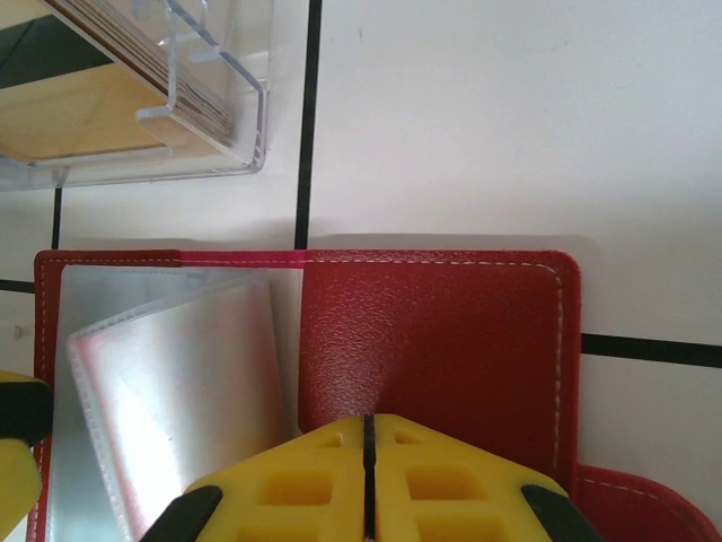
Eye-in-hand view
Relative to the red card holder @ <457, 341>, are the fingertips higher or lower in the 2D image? lower
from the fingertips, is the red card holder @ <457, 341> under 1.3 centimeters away no
